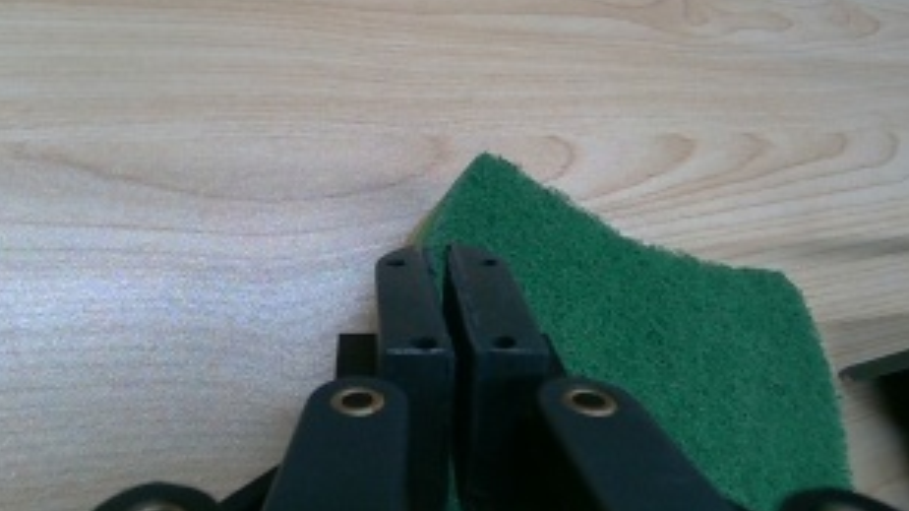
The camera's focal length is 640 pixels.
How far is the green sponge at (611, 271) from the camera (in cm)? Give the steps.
True size ≈ 8.6 cm
Edge pixels: (476, 162), (844, 458)
Size in pixels = sqrt((844 - 476)^2 + (458 - 162)^2) = 472 px
Distance from the camera = focal length * true size / size in pixels = 640 * 8.6 / 472 = 11.7 cm
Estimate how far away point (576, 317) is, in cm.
10.9
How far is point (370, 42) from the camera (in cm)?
17.4
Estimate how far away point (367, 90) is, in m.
0.166
